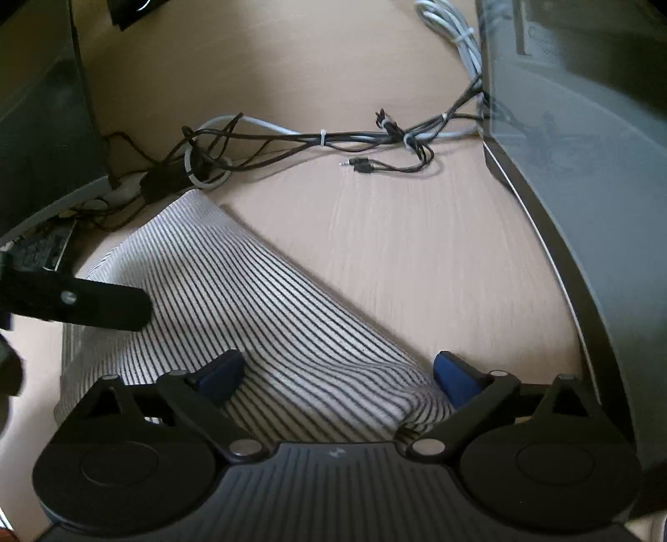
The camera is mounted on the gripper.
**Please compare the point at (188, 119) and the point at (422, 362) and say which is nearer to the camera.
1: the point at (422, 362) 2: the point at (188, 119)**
1

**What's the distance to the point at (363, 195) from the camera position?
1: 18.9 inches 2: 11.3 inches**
2

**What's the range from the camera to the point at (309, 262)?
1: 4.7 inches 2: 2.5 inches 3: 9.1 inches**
3

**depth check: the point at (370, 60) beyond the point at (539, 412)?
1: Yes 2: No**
1

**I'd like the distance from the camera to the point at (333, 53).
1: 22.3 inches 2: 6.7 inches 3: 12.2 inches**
3

